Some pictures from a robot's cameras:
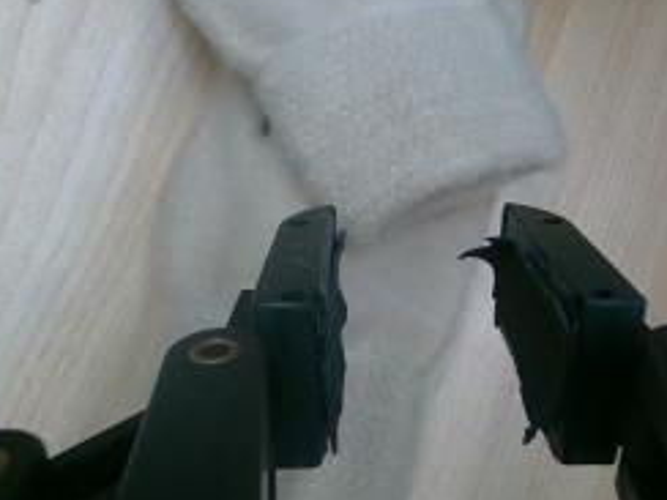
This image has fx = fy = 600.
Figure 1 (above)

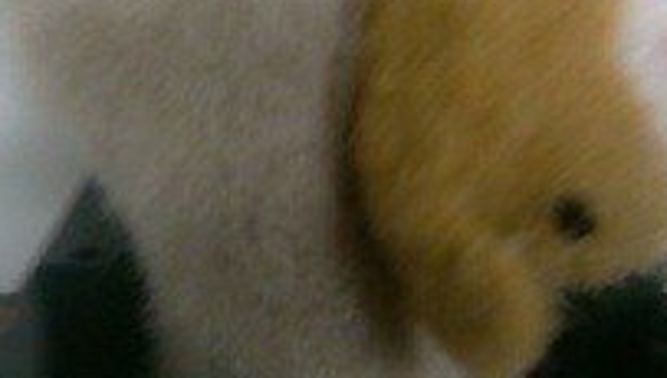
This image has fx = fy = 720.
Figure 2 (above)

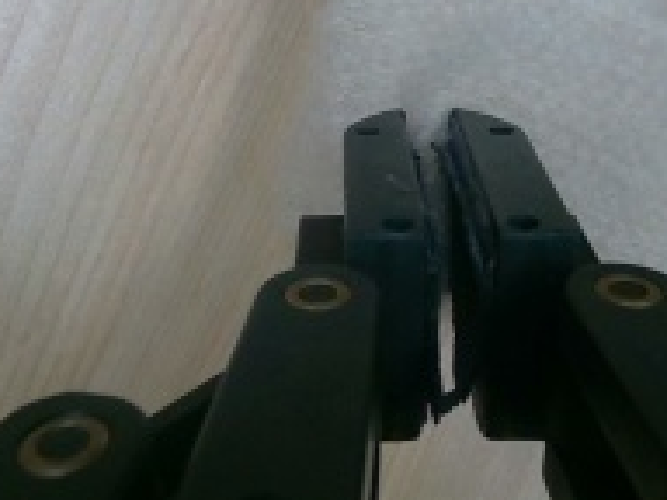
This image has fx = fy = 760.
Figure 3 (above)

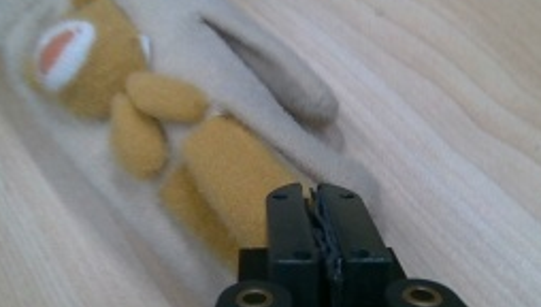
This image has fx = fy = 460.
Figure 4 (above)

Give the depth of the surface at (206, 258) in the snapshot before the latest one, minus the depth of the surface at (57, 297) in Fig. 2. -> 8.1 centimetres
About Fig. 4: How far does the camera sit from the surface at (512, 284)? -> 17.4 centimetres
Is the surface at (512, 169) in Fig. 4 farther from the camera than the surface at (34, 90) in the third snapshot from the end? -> yes
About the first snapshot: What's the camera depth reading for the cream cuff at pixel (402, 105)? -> 16.0 centimetres
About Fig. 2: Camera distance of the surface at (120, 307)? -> 7.8 centimetres
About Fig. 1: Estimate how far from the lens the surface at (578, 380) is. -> 7.8 centimetres
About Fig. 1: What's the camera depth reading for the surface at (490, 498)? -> 17.1 centimetres
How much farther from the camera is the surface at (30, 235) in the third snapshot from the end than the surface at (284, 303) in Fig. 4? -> 3.4 centimetres
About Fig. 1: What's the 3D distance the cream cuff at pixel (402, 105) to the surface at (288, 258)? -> 8.3 centimetres
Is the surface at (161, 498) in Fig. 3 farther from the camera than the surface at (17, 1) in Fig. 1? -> no
